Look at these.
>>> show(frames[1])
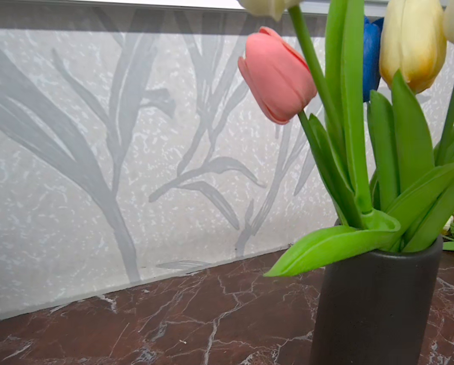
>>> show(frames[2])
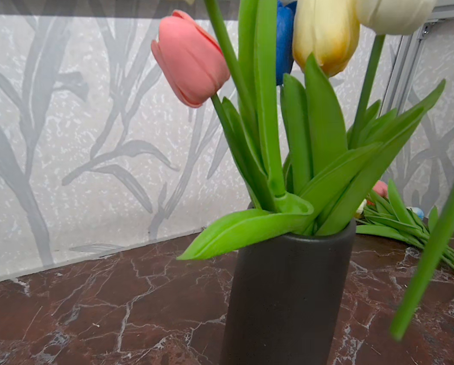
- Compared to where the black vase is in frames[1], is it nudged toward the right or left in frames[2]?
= left
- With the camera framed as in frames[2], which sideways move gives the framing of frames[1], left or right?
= left
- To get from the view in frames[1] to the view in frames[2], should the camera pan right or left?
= right
